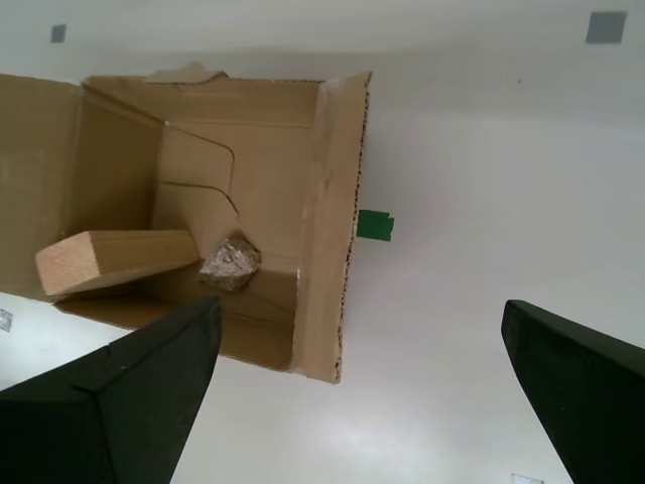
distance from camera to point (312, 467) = 38 cm
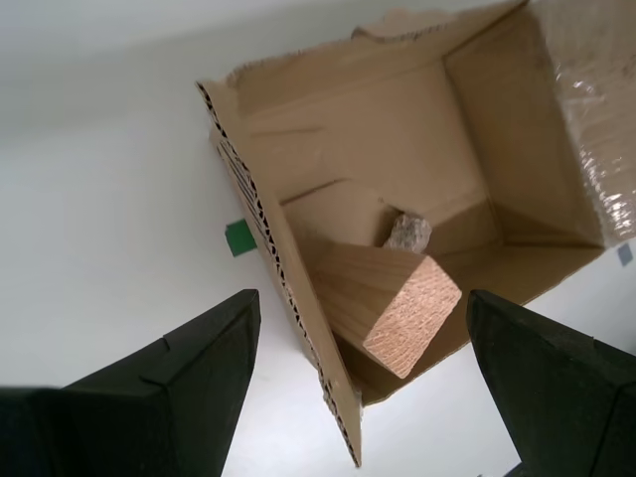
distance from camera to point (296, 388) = 32 cm
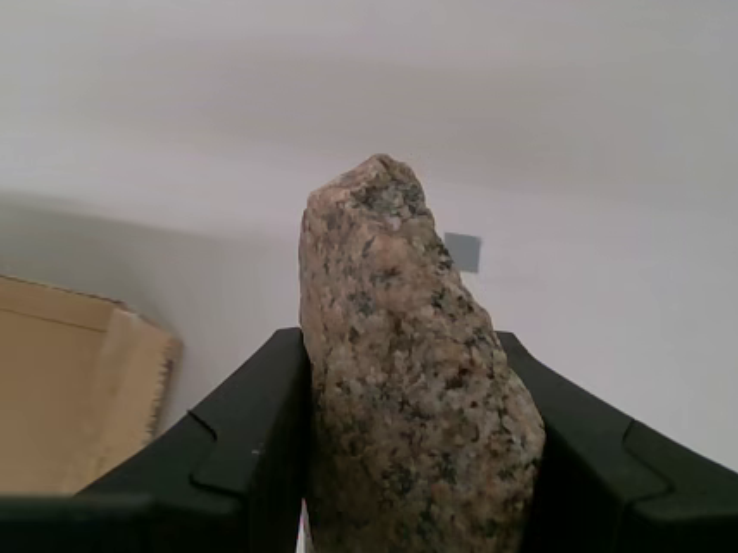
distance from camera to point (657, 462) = 7 cm
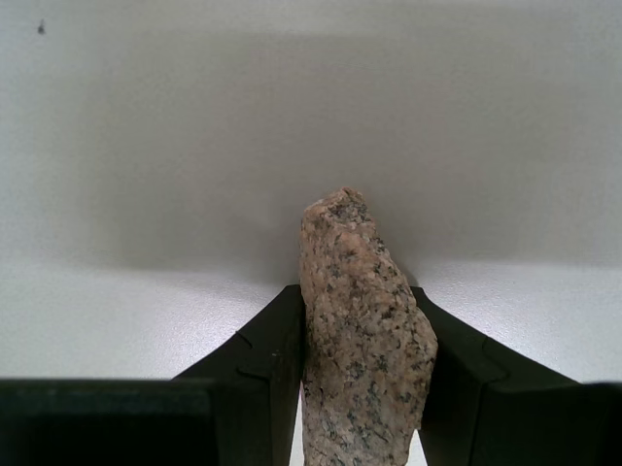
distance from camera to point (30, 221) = 10 cm
